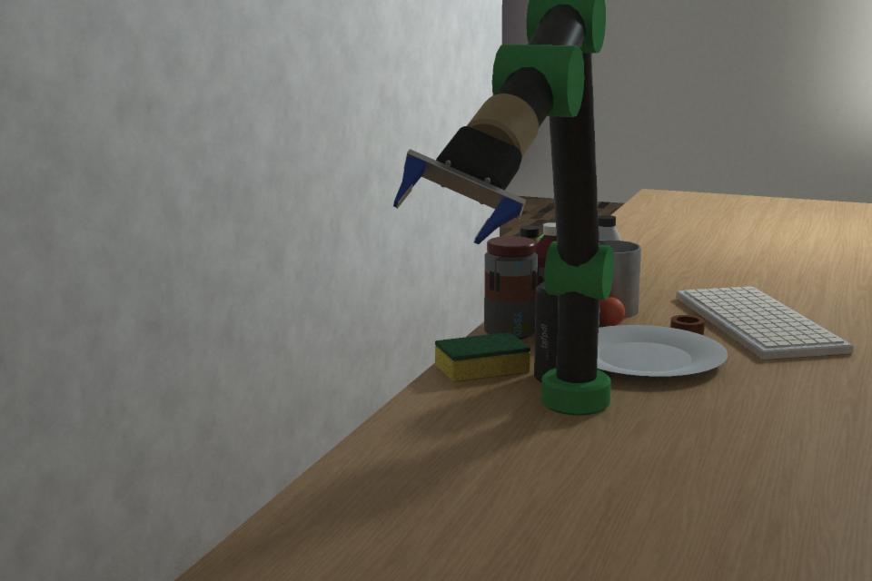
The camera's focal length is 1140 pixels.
Determine whether the sponge at (482, 357) is positioned at a distance of less than 3.1 m from the camera.
A. No
B. Yes
B. Yes
Give the depth of the plate at (657, 350) relative to the camera.
A. 3.32 m
B. 0.72 m
C. 1.54 m
D. 0.33 m
C. 1.54 m
Estimate depth: the keyboard at (763, 323).
A. 0.78 m
B. 3.34 m
C. 1.62 m
D. 0.38 m
C. 1.62 m
Which has more distance from the camera: the spot at (292, 185) or the spot at (470, 268)?
A. the spot at (292, 185)
B. the spot at (470, 268)
B. the spot at (470, 268)
Which is nearer to the camera, would you say: the spot at (760, 512) or the spot at (588, 405)?
A. the spot at (588, 405)
B. the spot at (760, 512)
B. the spot at (760, 512)
how far is it the sponge at (482, 357) to the keyboard at (763, 323)
A. 0.05 m
B. 0.22 m
C. 0.11 m
D. 0.44 m
D. 0.44 m
how much further back is the spot at (742, 310) compared to the spot at (584, 339)
A. 0.36 m
B. 0.24 m
A. 0.36 m
